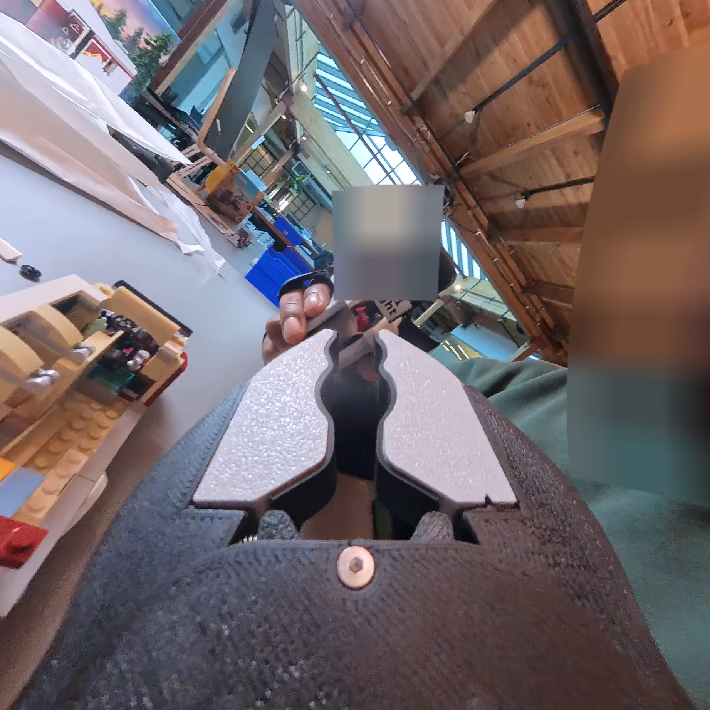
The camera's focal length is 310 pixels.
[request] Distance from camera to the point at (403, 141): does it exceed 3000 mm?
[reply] Yes
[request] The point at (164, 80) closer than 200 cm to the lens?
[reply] No
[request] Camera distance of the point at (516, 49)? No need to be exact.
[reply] 283 cm
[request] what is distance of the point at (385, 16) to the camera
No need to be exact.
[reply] 366 cm
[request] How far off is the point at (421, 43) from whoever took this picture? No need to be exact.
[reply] 358 cm
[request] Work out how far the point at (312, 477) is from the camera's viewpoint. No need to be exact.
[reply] 7 cm
